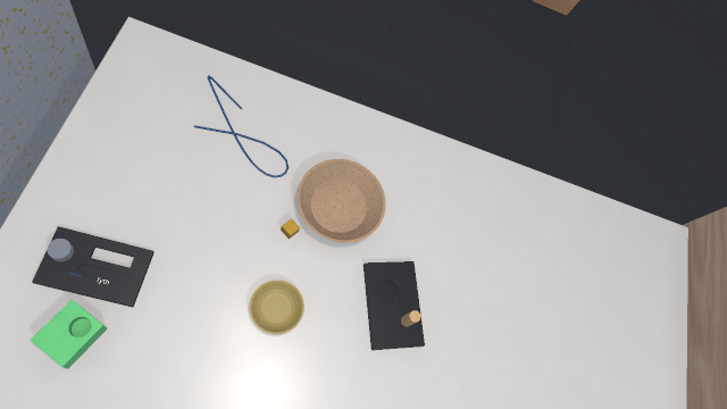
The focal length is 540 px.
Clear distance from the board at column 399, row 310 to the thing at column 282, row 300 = 10.3cm
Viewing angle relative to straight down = 25 degrees
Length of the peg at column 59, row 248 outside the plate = 1.7cm
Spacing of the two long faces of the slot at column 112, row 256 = 1.8cm
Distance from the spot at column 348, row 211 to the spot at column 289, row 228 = 11.0cm
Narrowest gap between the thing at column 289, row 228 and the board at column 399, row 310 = 11.9cm
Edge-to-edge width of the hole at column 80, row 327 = 2.8cm
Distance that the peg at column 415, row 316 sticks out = 4.5cm
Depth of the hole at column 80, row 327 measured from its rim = 1.5cm
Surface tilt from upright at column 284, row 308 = 90 degrees
